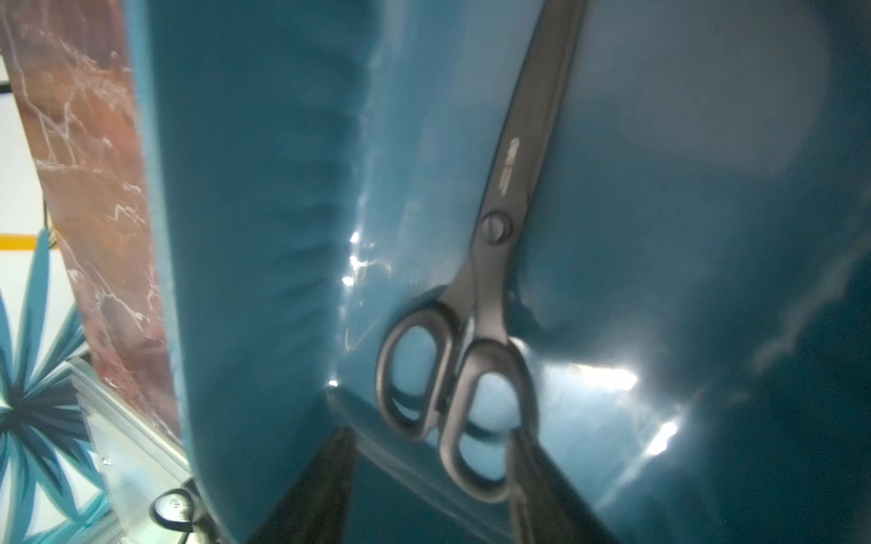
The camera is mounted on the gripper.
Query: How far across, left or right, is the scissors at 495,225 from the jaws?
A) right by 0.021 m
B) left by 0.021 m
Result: A) right by 0.021 m
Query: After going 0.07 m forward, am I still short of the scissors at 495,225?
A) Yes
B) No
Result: B) No
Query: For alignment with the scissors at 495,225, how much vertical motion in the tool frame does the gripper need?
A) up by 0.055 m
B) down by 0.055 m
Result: A) up by 0.055 m
